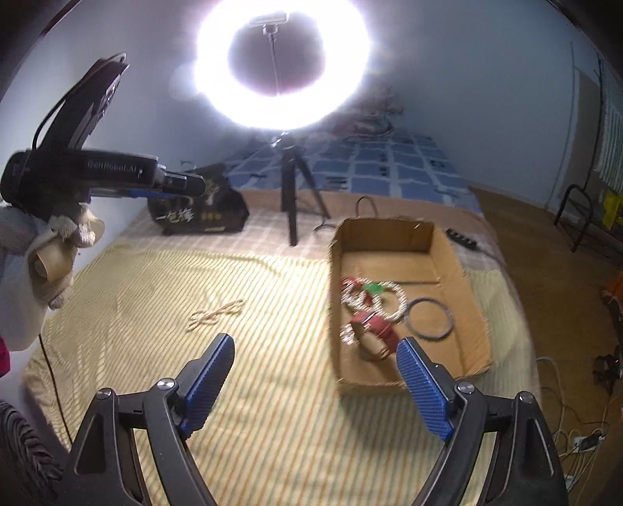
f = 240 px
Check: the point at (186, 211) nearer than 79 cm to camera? yes
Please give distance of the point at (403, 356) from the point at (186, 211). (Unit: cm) 50.6 cm
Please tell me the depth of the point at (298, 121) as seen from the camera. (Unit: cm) 33.1 cm
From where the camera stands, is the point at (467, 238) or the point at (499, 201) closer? the point at (467, 238)
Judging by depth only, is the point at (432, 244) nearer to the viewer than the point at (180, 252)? yes
